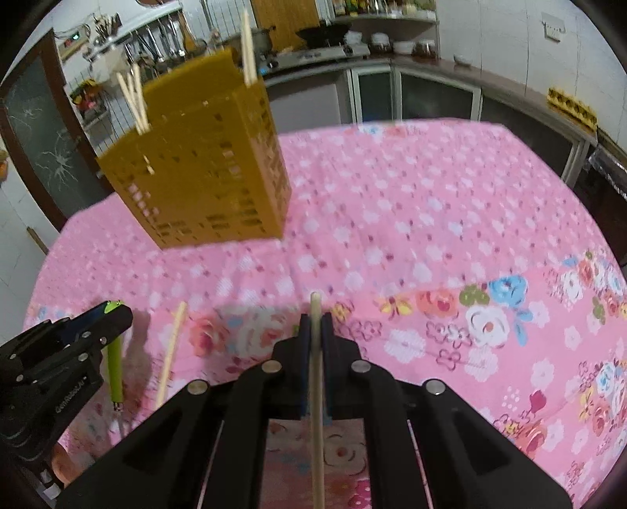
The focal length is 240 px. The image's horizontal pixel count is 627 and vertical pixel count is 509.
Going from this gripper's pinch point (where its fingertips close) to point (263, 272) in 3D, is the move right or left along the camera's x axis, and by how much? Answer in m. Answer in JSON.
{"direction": "left", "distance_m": 0.041}

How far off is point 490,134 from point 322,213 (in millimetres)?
340

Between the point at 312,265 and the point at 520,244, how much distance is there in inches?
7.69

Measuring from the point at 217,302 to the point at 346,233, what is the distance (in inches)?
4.71

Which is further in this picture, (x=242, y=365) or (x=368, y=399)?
(x=242, y=365)

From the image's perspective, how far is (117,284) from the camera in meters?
0.211

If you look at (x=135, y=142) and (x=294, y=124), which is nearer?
(x=135, y=142)

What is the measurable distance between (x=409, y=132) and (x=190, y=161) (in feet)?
0.980

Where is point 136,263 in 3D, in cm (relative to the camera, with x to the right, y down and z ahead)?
(-20.6, 0.7, 22.4)

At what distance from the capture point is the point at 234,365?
147mm

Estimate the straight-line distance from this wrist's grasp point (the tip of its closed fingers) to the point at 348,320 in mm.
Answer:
34

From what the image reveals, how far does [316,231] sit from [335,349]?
13.3 cm

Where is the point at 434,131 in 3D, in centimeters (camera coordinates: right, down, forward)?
(18.4, -19.3, 30.0)

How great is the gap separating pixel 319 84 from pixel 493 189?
106.9 centimetres

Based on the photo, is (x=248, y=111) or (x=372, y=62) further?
(x=372, y=62)

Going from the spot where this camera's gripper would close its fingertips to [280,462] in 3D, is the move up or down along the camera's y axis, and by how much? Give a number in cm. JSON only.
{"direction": "down", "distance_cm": 8.5}

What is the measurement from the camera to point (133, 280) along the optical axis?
20.9 cm

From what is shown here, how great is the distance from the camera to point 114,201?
1.147 feet

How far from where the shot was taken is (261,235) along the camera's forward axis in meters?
0.209

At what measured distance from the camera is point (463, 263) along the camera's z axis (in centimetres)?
16.4

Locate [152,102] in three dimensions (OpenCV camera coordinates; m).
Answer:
(-0.162, -0.155, 0.163)

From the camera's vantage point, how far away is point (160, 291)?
0.640ft

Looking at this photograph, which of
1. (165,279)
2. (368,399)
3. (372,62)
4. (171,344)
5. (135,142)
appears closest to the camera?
(368,399)

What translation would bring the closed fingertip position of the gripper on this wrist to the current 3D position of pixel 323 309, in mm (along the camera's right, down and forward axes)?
(5, -1, 33)

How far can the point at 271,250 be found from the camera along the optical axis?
20.2 cm

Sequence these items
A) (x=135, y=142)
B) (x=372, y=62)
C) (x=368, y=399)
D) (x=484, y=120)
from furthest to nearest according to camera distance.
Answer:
(x=372, y=62)
(x=484, y=120)
(x=135, y=142)
(x=368, y=399)

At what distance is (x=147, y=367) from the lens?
14.9 cm
